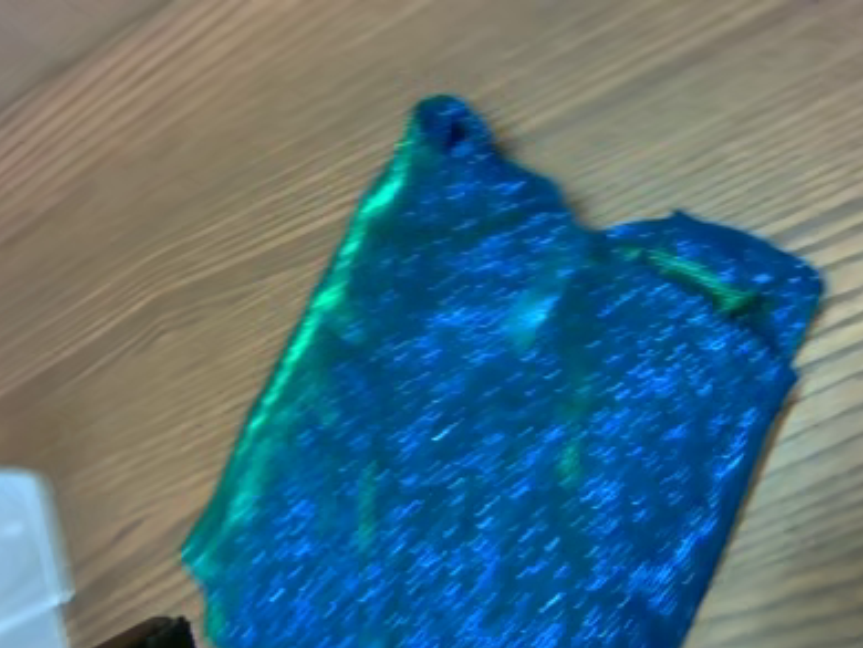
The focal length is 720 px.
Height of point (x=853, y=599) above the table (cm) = 0
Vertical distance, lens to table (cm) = 29
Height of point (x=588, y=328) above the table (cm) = 2
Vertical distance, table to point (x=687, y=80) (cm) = 0
